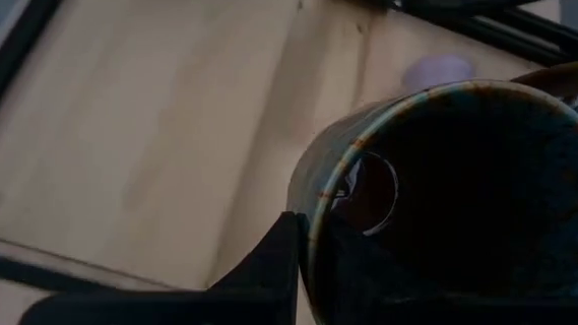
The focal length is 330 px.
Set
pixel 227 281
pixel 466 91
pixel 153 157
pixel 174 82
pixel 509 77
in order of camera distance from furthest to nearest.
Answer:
1. pixel 509 77
2. pixel 174 82
3. pixel 153 157
4. pixel 466 91
5. pixel 227 281

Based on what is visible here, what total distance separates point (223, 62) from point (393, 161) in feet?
0.82

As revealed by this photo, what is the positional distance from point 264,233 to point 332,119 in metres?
0.17

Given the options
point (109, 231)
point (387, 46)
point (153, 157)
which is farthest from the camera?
point (387, 46)

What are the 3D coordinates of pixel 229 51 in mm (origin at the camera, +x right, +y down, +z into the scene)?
(-68, -126, 376)

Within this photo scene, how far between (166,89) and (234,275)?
1.058 ft

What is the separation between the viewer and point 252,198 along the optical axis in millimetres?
377

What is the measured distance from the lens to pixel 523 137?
0.11 meters

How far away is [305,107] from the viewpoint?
0.43 m

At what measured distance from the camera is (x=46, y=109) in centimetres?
35.8

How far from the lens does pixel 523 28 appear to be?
545 mm

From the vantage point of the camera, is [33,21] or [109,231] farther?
[33,21]

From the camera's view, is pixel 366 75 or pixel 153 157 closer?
pixel 153 157

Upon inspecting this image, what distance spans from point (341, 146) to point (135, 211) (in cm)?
26.8

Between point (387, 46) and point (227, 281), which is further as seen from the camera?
point (387, 46)

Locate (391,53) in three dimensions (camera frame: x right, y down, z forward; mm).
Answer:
(150, -159, 487)

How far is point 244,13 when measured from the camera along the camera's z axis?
396 millimetres

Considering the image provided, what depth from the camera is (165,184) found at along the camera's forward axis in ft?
1.04

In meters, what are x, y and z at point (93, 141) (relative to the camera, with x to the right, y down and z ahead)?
(-0.190, -0.020, 0.316)

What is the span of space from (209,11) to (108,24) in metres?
0.11

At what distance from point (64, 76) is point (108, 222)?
0.19 m

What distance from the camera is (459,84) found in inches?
3.56

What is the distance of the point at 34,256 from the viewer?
285mm
